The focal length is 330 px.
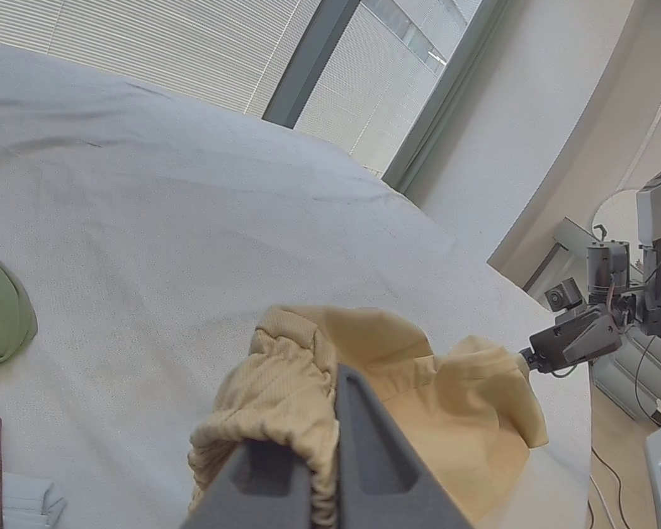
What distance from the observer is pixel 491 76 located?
1.75 meters

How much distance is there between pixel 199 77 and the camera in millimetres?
1106

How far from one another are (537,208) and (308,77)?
191.0cm

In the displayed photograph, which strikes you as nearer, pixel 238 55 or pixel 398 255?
pixel 398 255

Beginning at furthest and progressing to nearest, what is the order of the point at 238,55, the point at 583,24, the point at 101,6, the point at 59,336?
the point at 583,24 > the point at 238,55 > the point at 101,6 > the point at 59,336

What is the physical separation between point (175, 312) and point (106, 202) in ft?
0.60

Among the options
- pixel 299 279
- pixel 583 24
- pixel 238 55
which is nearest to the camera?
pixel 299 279

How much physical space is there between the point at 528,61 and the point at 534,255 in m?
1.41

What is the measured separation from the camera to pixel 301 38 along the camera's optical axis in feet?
4.15

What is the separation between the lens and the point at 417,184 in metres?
2.14

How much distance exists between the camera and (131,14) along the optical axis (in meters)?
0.77

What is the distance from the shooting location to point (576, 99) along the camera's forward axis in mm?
1507

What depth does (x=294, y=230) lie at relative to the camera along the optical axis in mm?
575

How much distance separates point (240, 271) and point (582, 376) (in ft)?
2.83

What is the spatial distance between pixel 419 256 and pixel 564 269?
2037 millimetres

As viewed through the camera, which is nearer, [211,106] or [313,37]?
[211,106]

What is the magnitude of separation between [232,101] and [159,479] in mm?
1437

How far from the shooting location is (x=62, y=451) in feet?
0.51

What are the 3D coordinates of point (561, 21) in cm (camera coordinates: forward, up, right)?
(142.8, 144.7, 150.4)

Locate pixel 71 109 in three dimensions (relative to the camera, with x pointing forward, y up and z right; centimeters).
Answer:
(46.2, 27.2, -49.5)

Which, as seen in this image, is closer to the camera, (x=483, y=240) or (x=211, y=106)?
(x=211, y=106)

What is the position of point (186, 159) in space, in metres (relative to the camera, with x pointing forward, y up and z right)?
(0.568, 0.194, -0.279)

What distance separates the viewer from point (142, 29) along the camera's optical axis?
0.83 metres
